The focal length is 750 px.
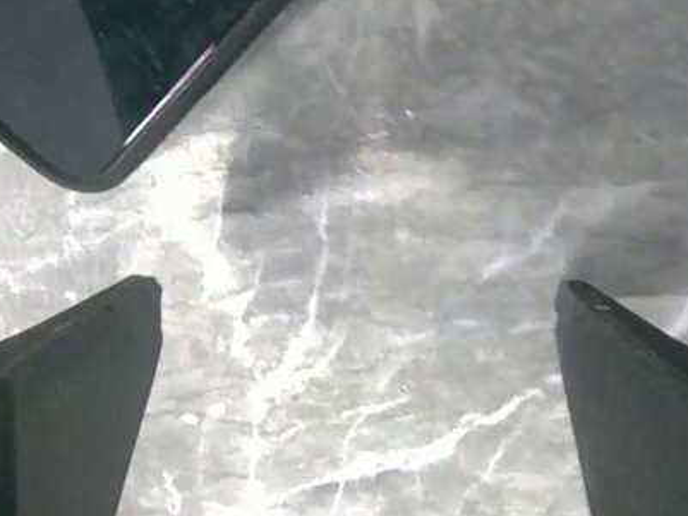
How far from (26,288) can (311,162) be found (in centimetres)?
9.1

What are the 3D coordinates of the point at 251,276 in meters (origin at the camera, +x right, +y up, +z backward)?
(-0.021, -0.004, -0.173)

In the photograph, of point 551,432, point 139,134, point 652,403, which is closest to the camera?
point 652,403

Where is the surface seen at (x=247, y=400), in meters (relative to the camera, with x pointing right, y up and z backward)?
(-0.025, -0.037, -0.199)

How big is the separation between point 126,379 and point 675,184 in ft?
0.35

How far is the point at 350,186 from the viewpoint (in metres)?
0.15

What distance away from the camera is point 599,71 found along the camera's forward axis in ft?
0.41

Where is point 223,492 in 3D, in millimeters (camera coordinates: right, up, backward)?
(-35, -68, -225)

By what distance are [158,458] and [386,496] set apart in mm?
68

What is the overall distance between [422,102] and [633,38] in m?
0.04

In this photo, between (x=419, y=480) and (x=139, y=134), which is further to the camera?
(x=419, y=480)

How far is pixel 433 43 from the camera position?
13.0 cm

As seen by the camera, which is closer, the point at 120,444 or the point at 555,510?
the point at 120,444

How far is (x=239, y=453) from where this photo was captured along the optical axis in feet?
0.70

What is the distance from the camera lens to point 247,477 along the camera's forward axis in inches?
8.57

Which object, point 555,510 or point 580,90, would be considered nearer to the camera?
point 580,90

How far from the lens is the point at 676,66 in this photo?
0.397 feet

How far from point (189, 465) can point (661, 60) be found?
0.17 m

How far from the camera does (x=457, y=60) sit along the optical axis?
130mm

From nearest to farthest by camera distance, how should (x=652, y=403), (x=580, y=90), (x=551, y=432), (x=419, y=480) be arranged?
(x=652, y=403), (x=580, y=90), (x=551, y=432), (x=419, y=480)

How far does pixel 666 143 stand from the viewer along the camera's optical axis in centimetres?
12.9

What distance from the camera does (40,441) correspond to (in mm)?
103

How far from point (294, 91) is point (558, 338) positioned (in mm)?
73
